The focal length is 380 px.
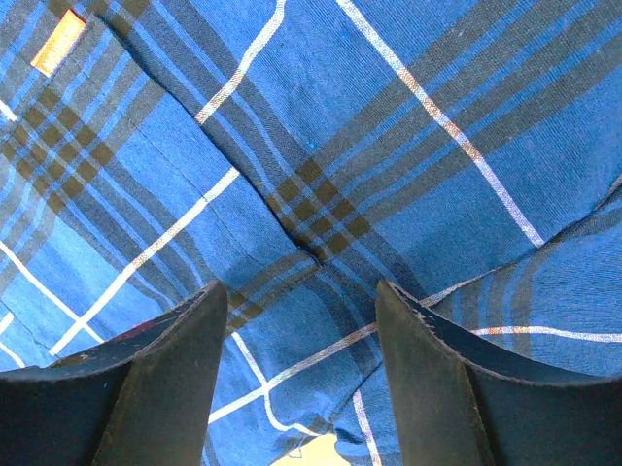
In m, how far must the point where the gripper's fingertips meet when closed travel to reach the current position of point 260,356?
0.042

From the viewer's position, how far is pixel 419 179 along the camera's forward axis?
12.0 centimetres

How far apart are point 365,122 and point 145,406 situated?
3.71 inches

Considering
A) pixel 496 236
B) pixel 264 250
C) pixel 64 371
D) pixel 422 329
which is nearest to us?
pixel 64 371

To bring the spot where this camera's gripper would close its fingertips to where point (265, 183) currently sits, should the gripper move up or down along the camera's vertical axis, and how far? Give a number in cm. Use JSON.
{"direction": "up", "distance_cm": 3.9}

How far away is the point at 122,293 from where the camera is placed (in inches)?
6.73

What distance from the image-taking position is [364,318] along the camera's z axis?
0.495ft

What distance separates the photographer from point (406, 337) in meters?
0.106

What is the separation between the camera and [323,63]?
0.372 feet

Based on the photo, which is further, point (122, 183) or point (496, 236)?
point (122, 183)

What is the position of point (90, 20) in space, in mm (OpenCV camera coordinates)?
(-74, -73, 127)

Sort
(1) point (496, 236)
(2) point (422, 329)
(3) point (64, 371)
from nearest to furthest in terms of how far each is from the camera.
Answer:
(3) point (64, 371) < (2) point (422, 329) < (1) point (496, 236)

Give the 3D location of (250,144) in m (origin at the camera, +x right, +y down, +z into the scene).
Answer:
(-0.021, -0.032, 0.133)

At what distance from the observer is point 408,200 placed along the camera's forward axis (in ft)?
0.408

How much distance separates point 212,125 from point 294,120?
3.1 centimetres

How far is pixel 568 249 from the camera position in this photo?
0.122 metres

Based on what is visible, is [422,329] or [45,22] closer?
[422,329]

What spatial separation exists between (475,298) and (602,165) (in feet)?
0.186

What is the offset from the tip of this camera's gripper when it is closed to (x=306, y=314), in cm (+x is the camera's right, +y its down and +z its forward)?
(0.2, 1.2, 0.7)

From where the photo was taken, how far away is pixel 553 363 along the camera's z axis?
0.454 ft

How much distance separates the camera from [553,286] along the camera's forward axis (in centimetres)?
12.8

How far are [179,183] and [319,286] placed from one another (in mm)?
67

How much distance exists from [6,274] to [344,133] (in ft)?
0.586

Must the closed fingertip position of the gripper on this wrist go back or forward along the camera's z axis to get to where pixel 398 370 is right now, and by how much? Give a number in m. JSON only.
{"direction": "back", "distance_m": 0.035}

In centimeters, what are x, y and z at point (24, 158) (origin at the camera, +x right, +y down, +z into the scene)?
(-11.8, -3.2, 15.5)

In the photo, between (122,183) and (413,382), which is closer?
(413,382)

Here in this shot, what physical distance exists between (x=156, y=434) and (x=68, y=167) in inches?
4.74
